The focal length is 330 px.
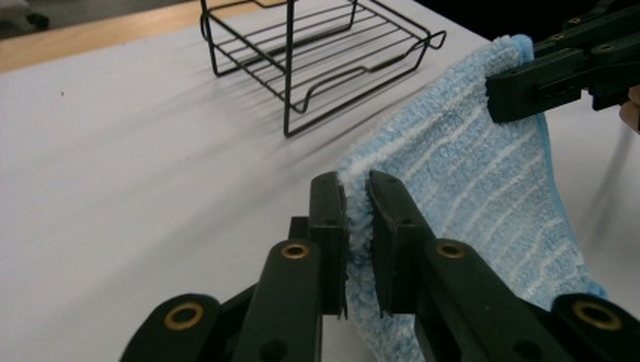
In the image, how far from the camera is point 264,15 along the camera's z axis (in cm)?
42.5

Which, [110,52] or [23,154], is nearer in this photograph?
[23,154]

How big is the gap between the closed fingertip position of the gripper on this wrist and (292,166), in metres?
0.16

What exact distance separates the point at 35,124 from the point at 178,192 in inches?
5.41

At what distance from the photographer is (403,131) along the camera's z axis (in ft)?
0.42

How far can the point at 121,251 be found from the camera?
0.666 feet

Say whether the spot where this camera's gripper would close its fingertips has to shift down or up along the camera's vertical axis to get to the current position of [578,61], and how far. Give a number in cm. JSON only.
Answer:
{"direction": "up", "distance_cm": 6.2}

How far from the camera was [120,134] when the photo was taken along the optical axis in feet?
0.86

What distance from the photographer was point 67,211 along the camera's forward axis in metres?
0.21

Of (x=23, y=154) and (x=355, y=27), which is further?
(x=355, y=27)

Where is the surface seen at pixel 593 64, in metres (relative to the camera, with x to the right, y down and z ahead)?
(0.123, -0.053, 0.146)

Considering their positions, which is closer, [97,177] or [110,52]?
[97,177]

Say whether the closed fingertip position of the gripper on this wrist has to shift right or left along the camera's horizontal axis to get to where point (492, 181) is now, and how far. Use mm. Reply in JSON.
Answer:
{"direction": "right", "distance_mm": 74}

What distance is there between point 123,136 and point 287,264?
255 millimetres

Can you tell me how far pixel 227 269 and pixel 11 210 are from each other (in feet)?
0.48

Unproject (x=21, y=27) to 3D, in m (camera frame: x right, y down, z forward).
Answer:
(-1.227, -0.631, 1.341)

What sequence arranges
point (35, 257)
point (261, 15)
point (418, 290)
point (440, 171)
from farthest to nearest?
1. point (261, 15)
2. point (35, 257)
3. point (440, 171)
4. point (418, 290)

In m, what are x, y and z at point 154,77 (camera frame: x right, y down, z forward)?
(-0.160, -0.100, 0.314)

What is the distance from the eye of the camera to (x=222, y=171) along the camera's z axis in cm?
25.3

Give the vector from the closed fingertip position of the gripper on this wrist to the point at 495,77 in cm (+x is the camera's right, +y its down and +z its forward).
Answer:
(7.0, -5.4, 3.4)

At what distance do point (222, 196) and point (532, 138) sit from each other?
196 millimetres

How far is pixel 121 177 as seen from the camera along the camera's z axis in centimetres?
23.8

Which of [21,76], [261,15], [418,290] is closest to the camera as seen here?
[418,290]

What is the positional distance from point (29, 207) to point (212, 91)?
16.8 cm

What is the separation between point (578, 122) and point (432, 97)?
12.48 inches

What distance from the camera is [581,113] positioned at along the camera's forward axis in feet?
1.21

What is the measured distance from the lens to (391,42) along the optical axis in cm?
42.1
